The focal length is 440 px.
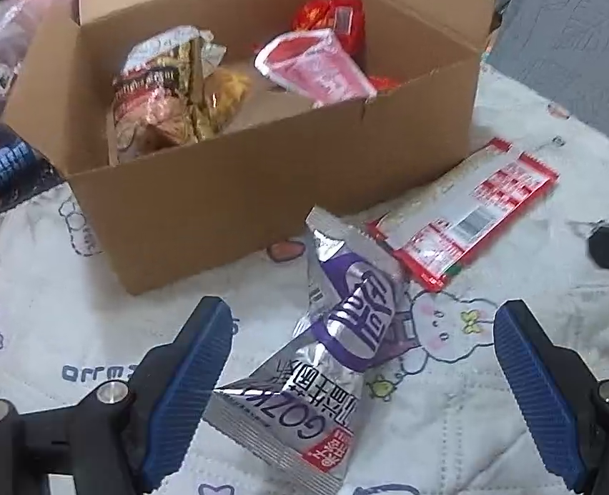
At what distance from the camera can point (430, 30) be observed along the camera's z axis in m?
0.255

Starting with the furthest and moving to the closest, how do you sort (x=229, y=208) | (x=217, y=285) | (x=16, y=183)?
1. (x=16, y=183)
2. (x=217, y=285)
3. (x=229, y=208)

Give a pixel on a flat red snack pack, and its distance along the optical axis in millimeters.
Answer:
(461, 214), 245 millimeters

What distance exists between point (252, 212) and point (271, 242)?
3.1cm

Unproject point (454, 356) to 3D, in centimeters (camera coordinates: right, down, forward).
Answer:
(7.0, 5.4, 19.9)

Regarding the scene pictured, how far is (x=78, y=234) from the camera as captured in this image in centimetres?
26.6

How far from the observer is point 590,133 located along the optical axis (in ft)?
0.985

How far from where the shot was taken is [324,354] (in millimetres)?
163

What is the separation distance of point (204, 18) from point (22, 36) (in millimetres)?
168

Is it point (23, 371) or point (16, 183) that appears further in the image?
point (16, 183)

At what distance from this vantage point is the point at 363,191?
24.8cm

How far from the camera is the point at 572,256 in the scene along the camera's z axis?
22.6 centimetres

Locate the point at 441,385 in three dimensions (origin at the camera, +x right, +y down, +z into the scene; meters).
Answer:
(0.061, 0.065, 0.190)

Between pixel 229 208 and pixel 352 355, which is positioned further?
pixel 229 208

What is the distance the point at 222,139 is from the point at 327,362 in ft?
0.330

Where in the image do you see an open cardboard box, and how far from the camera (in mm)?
(246, 196), 211 mm

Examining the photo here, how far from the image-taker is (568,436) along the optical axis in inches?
2.53

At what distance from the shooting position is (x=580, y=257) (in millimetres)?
224

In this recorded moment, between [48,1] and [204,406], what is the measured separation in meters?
0.364
